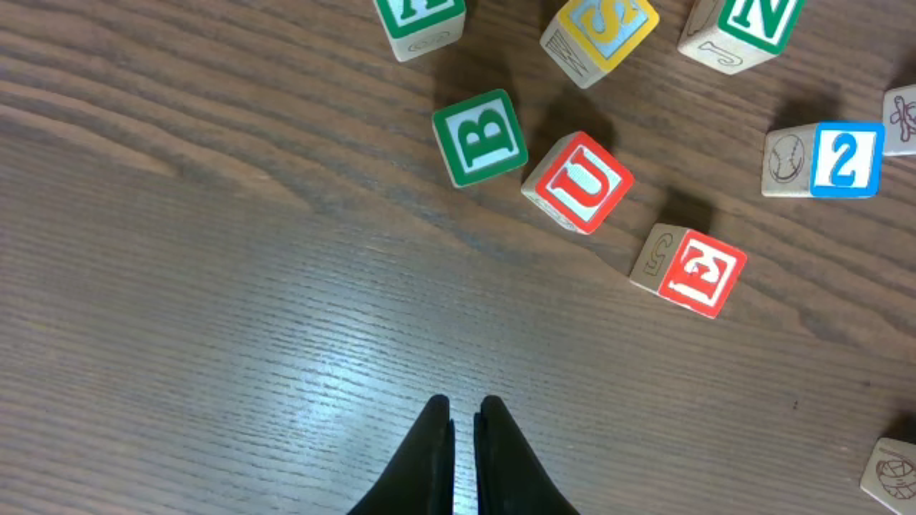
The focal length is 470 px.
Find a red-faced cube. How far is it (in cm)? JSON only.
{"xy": [689, 266], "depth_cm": 18.9}
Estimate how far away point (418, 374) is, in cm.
22.1
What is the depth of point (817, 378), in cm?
23.3
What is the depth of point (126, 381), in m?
0.214
